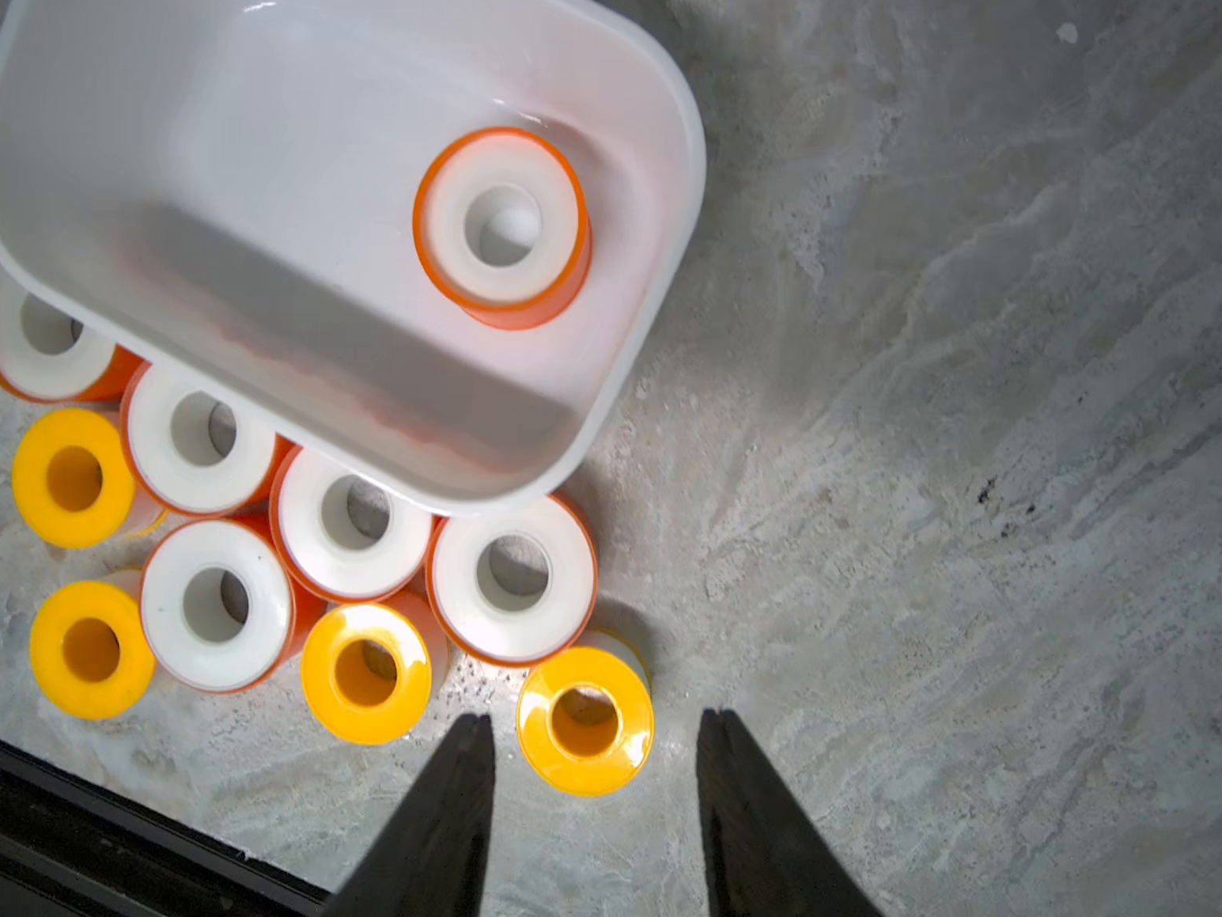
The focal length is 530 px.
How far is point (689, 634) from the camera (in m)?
0.240
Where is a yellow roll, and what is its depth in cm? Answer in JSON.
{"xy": [91, 654], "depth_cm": 24.3}
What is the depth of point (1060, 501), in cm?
22.9
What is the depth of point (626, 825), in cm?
24.9
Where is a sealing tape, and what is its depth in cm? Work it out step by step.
Location: (80, 499)
Edge pixels: (40, 419), (107, 539)
Size in the image = √((107 − 40)² + (539 − 419)²) = 137 px
True size ≈ 5.7 cm
Depth = focal length × true size ÷ size in the image = 530 × 5.7 ÷ 137 = 22.1 cm
